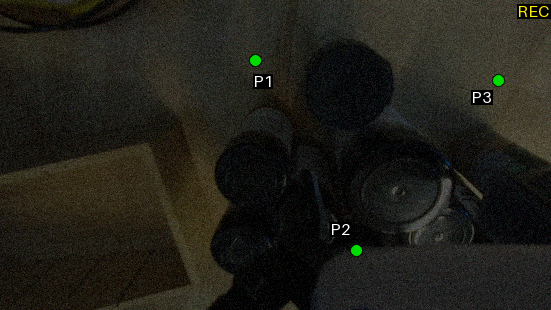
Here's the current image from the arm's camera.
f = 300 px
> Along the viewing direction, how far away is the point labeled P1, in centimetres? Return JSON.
{"value_cm": 25.4}
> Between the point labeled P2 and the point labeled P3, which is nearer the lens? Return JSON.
{"value": "point labeled P2"}
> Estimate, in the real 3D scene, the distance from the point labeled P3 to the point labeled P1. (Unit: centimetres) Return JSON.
{"value_cm": 19.9}
